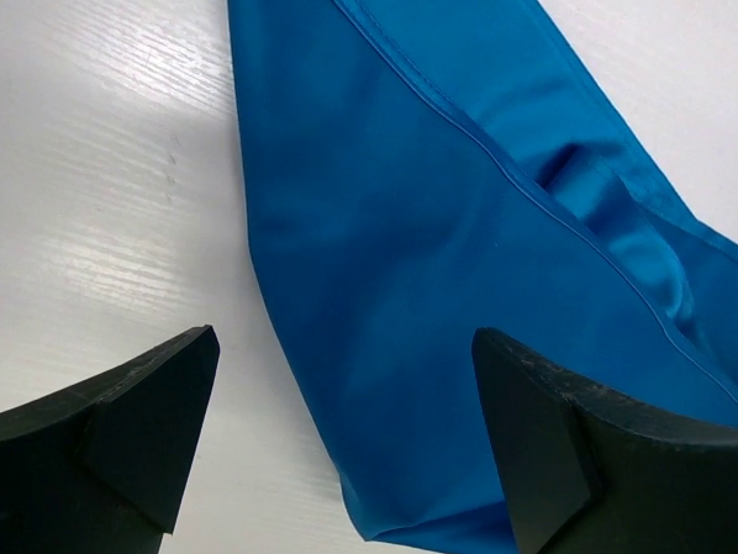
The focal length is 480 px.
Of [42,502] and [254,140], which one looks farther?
[254,140]

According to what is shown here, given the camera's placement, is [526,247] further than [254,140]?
Yes

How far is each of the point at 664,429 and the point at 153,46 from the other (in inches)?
7.87

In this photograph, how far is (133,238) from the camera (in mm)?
199

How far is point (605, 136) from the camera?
234 millimetres

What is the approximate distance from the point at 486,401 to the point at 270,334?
0.12 metres

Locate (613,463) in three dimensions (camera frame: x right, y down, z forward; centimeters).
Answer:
(3.5, 2.6, 6.8)

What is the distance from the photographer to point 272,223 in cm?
20.6

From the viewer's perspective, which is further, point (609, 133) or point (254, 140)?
point (609, 133)

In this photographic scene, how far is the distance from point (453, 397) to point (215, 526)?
151 millimetres

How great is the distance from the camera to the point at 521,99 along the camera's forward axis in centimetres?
22.0

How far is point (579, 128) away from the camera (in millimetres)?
230

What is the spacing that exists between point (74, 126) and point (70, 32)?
0.108 feet

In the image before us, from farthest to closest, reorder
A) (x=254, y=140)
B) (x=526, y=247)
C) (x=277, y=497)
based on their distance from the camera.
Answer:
1. (x=277, y=497)
2. (x=526, y=247)
3. (x=254, y=140)

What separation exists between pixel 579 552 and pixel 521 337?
140mm

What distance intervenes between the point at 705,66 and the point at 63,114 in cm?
29.0

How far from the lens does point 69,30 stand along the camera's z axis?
17.3cm

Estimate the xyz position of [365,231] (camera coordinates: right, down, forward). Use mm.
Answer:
(-1, -20, 211)

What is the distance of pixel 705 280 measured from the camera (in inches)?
10.88

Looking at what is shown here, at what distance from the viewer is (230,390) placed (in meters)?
0.23

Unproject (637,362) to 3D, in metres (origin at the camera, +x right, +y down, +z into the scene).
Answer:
(0.132, 0.042, 0.237)

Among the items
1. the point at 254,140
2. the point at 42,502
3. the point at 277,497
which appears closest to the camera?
the point at 42,502

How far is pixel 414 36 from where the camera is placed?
0.20 meters
